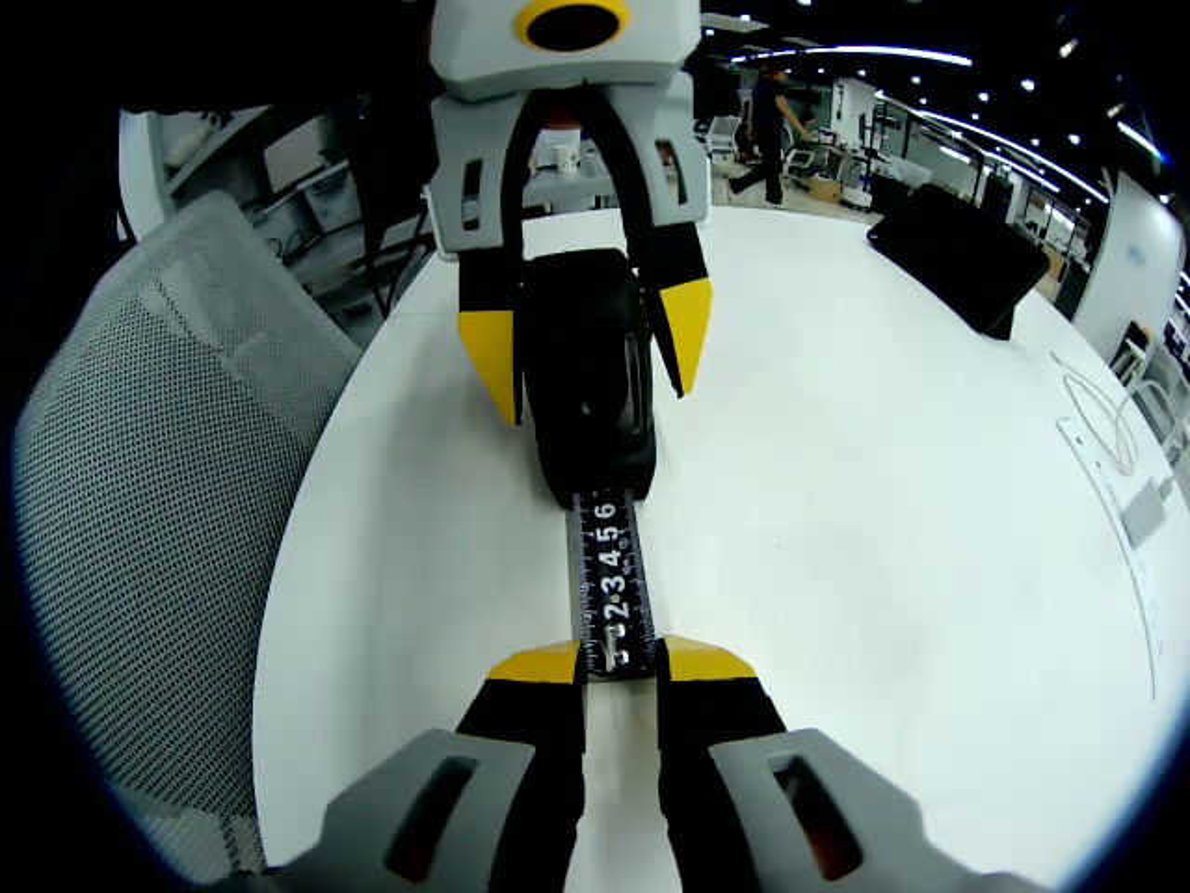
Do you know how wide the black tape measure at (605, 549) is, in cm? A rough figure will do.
2cm.
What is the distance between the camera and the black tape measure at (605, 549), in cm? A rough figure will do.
14cm.
